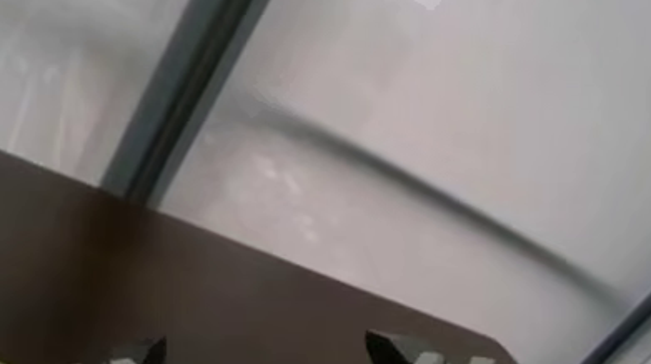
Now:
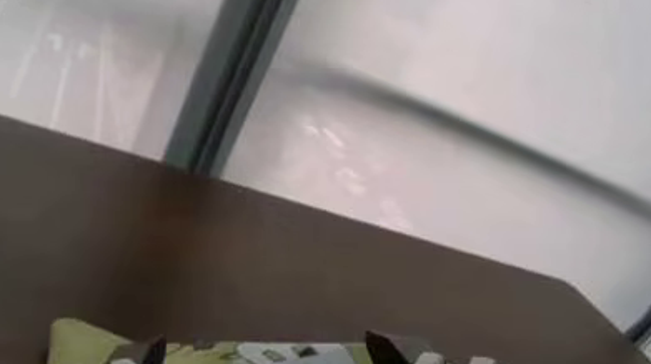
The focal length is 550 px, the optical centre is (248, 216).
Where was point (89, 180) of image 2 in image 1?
[18, 199]
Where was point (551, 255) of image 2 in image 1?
[486, 314]
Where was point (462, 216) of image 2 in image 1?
[402, 270]
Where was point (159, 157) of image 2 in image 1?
[97, 183]
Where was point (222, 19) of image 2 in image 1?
[178, 52]
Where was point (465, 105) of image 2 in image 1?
[411, 161]
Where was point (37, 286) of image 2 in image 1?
out of view
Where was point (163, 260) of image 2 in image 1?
[87, 289]
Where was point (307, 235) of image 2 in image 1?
[244, 275]
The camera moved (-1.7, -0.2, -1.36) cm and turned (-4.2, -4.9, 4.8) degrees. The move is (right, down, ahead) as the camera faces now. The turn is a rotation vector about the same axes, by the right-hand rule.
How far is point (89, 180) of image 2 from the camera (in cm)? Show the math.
In image 1: (18, 199)
Lens distortion: small
With the camera's turn undone = (18, 199) rotated by (4.2, 4.9, -4.8) degrees = (68, 177)
Parallax in x = 68 − 89 = -21 px
Pixels from centre = 68 − 248 = -180 px
Depth = (focal length × move right − pixels from centre × move ahead) ÷ parallax = (550 × (-1.7) − (-180) × (-1.36)) ÷ (-21) = (-935 − 244.8) ÷ (-21) = -1179.8 ÷ (-21) = 56.2 cm
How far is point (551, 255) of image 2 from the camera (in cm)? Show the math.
In image 1: (486, 314)
Lens distortion: small
With the camera's turn undone = (486, 314) rotated by (4.2, 4.9, -4.8) degrees = (548, 253)
Parallax in x = 548 − 551 = -3 px, too small to triangulate
Estimated depth ≈ 109.1 cm
